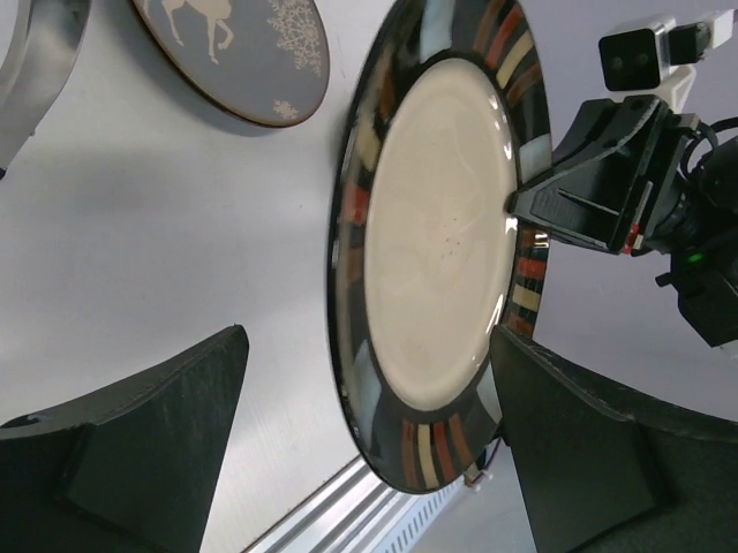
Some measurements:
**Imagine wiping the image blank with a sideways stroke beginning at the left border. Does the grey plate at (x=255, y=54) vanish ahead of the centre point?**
yes

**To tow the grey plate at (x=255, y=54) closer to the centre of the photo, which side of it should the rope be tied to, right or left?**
right

